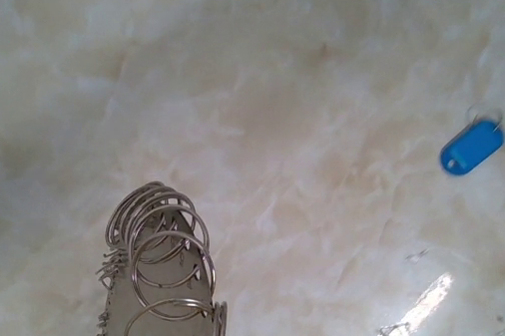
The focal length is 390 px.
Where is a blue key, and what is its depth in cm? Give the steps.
Position in the image: (480, 139)
Edges: (444, 168), (499, 124)
Size in the image = sqrt((499 - 444)**2 + (168 - 124)**2) = 70 px
Physical size ~ 4.9 cm
Distance = focal length * physical size / size in the image = 390 * 4.9 / 70 = 27.3 cm
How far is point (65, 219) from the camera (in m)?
0.251
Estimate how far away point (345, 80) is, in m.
0.269
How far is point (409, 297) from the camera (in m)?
0.259
